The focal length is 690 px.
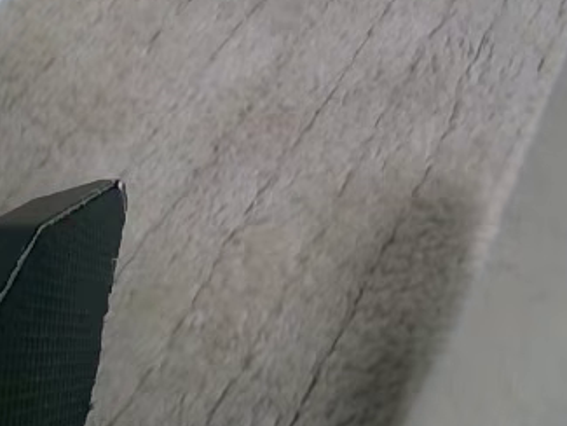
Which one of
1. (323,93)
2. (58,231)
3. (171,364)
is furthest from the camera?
(323,93)

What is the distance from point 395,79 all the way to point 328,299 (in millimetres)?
51

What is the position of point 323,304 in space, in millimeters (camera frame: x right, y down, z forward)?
(7, 15, 119)

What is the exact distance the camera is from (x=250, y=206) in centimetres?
12.5

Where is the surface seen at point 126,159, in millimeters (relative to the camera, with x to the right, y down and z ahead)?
(-28, -10, 125)

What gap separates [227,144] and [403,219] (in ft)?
0.12

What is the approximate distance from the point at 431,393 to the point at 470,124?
5.6 cm

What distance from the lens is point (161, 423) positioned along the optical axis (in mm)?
106

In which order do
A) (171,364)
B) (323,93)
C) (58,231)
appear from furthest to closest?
(323,93), (171,364), (58,231)

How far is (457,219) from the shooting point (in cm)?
13.2

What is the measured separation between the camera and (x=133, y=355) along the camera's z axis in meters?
0.11

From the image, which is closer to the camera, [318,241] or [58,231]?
[58,231]

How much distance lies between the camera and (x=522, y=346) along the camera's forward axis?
12.7cm

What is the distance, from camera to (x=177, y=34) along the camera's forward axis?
14.0 centimetres

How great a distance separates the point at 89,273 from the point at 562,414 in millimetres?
89

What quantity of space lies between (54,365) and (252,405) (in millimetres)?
42

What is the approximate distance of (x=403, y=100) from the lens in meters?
0.14

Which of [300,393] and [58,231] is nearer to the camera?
[58,231]

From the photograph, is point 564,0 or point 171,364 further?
point 564,0

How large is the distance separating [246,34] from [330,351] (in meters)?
0.07

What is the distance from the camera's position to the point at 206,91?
135 millimetres

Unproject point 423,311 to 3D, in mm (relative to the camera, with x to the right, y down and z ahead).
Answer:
(25, 17, 124)

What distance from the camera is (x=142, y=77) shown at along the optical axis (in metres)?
0.13
